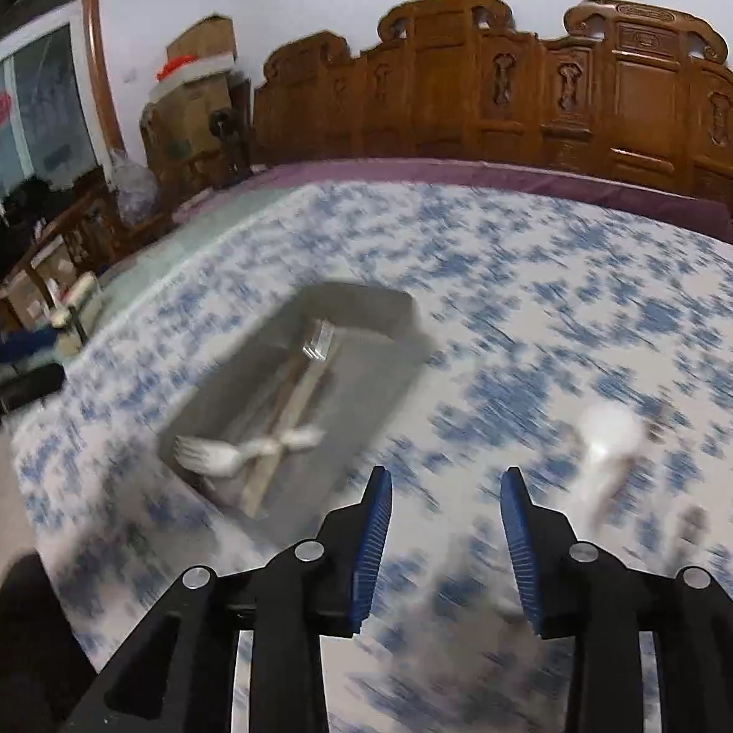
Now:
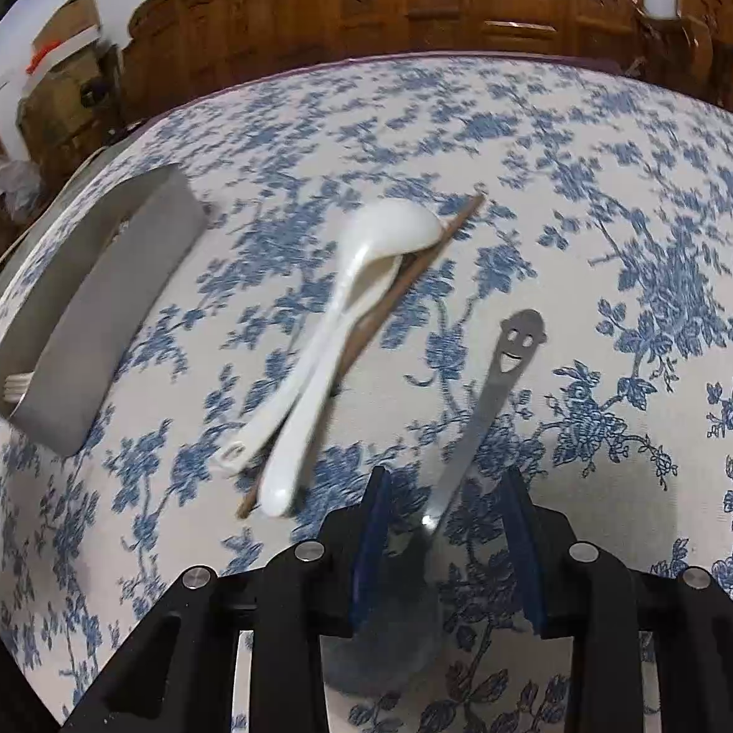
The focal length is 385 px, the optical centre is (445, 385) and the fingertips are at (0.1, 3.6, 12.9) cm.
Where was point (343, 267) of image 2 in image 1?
[588, 456]
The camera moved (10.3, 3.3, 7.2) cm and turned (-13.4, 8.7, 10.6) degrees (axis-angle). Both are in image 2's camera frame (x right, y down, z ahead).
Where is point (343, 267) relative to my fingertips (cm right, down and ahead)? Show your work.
In image 1: (588, 456)
Lens distortion: too large to triangulate
Depth by eye: about 17.0 cm
Right of the camera: about -4.8 cm
Down from the camera: about -5.5 cm
Offset = (right, down, depth) - fingertips = (-4.8, -5.5, 17.0) - (0.1, 3.6, 12.9) = (-4.9, -9.1, 4.1) cm
Between the fingers? no
